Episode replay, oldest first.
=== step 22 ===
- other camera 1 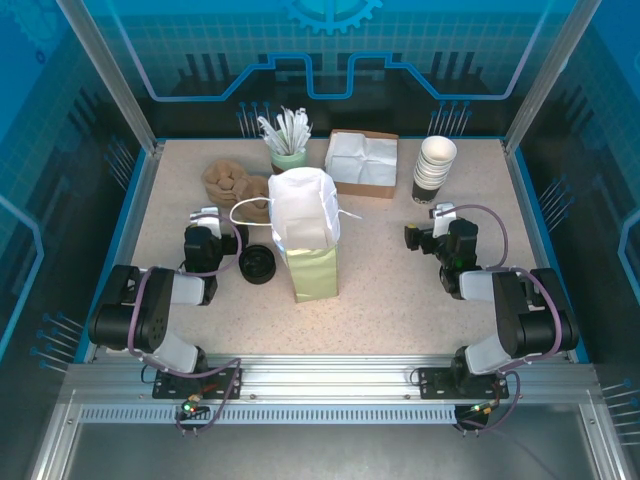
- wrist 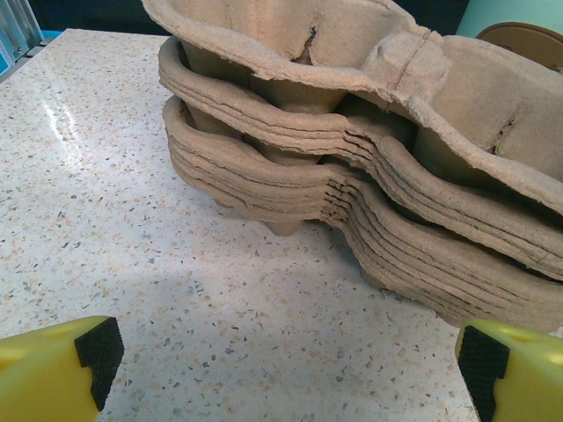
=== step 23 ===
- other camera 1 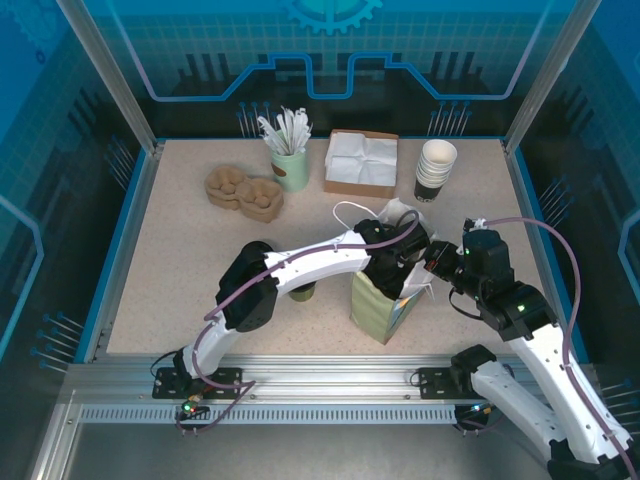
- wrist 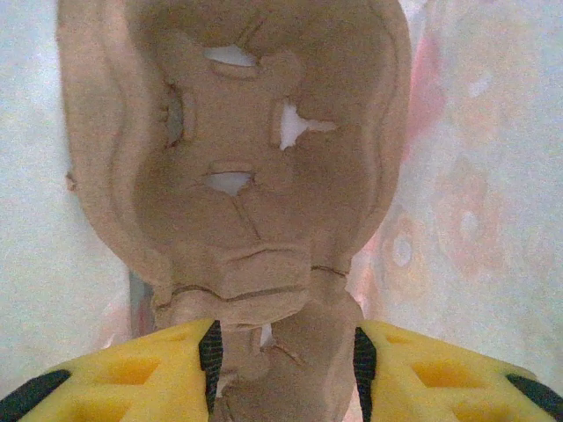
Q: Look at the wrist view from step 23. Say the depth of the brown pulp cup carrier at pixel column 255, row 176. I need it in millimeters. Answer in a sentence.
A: The brown pulp cup carrier at pixel column 255, row 176 appears at a camera distance of 159 millimeters.
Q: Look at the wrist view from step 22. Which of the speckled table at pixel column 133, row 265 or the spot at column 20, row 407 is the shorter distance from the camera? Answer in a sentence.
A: Of the speckled table at pixel column 133, row 265 and the spot at column 20, row 407, the camera is closer to the spot at column 20, row 407.
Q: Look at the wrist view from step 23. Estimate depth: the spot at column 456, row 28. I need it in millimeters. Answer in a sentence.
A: In camera coordinates, the spot at column 456, row 28 has a depth of 156 millimeters.
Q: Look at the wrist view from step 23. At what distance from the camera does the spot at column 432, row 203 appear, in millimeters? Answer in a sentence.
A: Along the camera's viewing axis, the spot at column 432, row 203 is 179 millimeters out.
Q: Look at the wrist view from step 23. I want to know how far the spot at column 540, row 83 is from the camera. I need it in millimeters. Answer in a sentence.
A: The distance between the camera and the spot at column 540, row 83 comes out to 172 millimeters.
